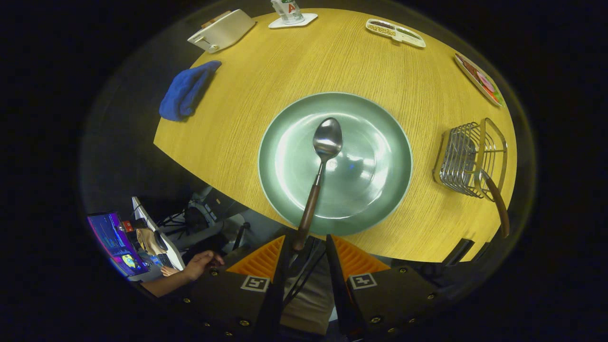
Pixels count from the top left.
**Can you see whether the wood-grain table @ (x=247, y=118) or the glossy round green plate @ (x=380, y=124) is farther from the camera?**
The wood-grain table

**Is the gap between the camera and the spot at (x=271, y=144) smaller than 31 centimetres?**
Yep

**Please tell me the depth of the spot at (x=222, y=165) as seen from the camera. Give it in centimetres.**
26.5 centimetres

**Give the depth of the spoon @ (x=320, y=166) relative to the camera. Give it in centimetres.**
21.0 centimetres

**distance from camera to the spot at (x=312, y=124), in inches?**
8.3 inches

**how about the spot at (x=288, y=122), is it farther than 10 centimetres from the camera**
Yep

